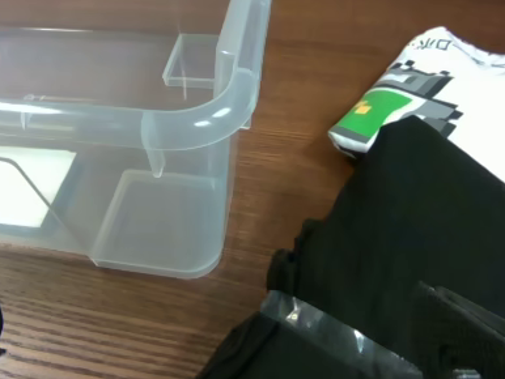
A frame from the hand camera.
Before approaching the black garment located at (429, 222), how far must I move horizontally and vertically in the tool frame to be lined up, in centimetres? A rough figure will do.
You'd move 9 centimetres to the right and 4 centimetres down.

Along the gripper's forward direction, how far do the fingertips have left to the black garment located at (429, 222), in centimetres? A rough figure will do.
The black garment located at (429, 222): 8 centimetres.

